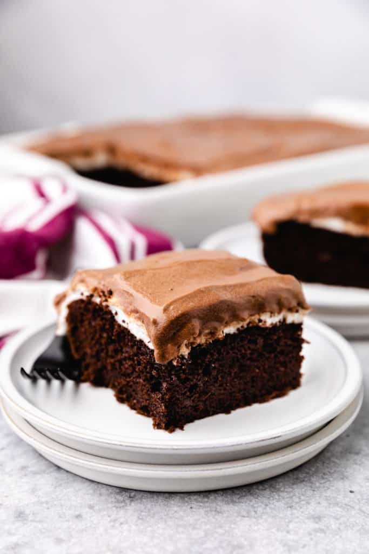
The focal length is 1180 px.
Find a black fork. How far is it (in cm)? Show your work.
Location: (54, 363)
Endpoints: (22, 375), (72, 356)
Apparent size = sqrt((72 - 22)^2 + (375 - 356)^2) = 53 px
Actual size: about 2.4 cm
Distance from the camera = focal length * actual size / apparent size = 1180 * 2.4 / 53 = 53.4 cm
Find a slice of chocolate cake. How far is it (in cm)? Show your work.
Location: (186, 334)
Endpoints: (58, 325), (301, 338)
Apparent size = sqrt((301 - 58)^2 + (338 - 325)^2) = 243 px
Actual size: about 10.3 cm
Distance from the camera = focal length * actual size / apparent size = 1180 * 10.3 / 243 = 50.0 cm
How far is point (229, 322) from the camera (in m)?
0.486
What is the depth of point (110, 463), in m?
0.455
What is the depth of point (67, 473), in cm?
48.0
